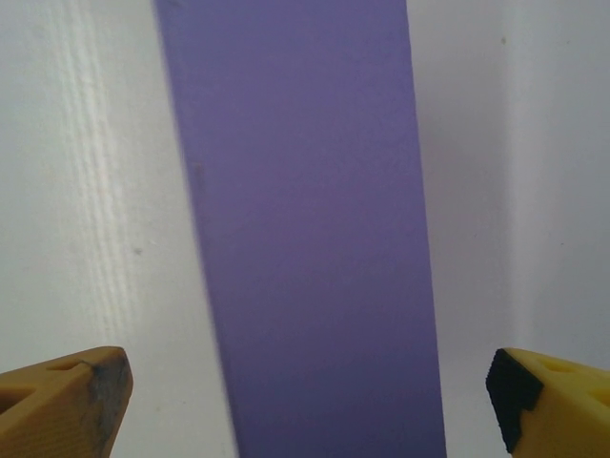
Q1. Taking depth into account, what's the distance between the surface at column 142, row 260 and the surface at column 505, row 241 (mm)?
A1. About 170 mm.

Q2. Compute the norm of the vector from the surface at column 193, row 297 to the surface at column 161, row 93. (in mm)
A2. Somewhere around 93 mm.

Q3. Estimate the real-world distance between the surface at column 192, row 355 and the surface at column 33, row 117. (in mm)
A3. It comes to 129 mm.

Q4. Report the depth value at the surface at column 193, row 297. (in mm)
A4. Depth: 175 mm.

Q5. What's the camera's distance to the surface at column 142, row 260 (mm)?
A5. Somewhere near 172 mm.

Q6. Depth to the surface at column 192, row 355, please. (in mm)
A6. Depth: 179 mm.

